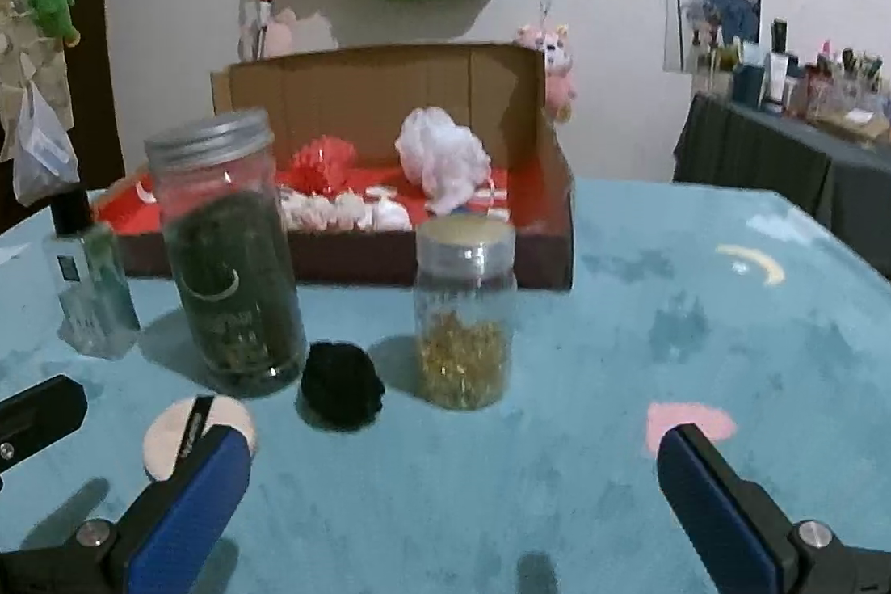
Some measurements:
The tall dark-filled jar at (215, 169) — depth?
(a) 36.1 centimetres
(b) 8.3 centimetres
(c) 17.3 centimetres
c

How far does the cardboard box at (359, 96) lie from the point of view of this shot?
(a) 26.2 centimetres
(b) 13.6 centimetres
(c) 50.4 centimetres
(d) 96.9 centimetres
c

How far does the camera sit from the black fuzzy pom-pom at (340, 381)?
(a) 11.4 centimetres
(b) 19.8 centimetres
b

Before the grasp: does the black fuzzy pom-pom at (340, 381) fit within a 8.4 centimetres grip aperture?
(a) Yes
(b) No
a

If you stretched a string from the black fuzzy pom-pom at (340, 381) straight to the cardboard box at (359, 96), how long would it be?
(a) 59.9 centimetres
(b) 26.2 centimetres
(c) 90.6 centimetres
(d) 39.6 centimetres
d

